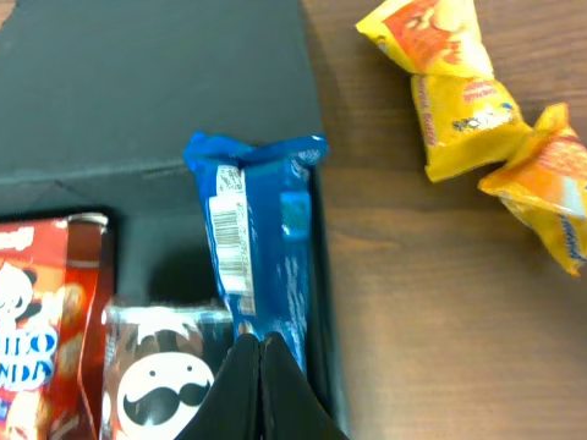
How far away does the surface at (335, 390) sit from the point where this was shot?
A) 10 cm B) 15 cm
B
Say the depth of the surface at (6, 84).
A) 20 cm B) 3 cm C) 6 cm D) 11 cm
A
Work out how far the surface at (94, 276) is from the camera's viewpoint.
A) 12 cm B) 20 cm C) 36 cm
B
